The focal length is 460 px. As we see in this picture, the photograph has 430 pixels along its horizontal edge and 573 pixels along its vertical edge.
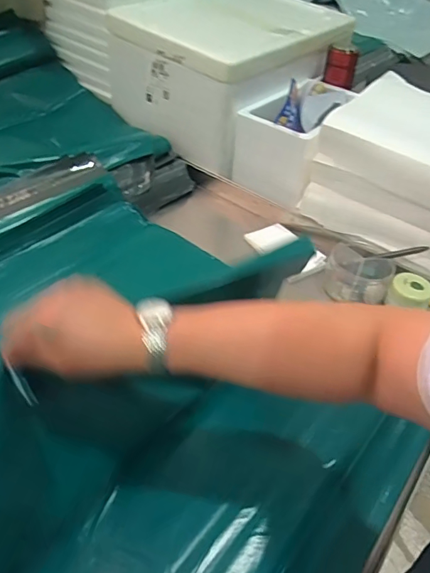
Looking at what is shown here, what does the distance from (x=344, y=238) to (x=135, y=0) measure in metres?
0.618

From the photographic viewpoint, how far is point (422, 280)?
688mm

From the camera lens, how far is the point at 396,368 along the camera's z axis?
35.1 centimetres

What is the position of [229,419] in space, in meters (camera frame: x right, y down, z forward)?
(0.017, 0.158, 0.553)

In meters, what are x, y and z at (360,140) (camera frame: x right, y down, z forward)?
(0.213, -0.214, 0.673)

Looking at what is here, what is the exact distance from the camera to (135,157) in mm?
844

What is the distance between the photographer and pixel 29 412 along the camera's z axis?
407 mm

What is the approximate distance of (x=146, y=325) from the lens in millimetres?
375

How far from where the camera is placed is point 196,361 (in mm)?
383

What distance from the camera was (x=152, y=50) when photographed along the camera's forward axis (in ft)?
2.770

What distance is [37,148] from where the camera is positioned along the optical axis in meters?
0.902

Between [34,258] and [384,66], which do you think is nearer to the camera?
[34,258]

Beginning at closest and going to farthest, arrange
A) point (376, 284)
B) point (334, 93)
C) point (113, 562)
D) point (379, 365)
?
point (379, 365) → point (113, 562) → point (376, 284) → point (334, 93)

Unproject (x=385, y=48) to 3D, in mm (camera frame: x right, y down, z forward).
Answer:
(591, -826, 1592)

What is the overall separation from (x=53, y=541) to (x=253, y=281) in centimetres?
31.4

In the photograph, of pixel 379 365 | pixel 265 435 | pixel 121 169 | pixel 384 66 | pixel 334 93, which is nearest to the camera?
pixel 379 365

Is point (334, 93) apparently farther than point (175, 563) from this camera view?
Yes

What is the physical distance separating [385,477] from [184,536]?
0.742 ft

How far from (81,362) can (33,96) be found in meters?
0.837

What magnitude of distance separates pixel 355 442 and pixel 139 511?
0.818 feet

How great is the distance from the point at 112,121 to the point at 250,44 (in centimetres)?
32.4

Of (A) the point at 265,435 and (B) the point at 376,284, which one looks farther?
(B) the point at 376,284

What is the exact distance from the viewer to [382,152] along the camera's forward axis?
663mm
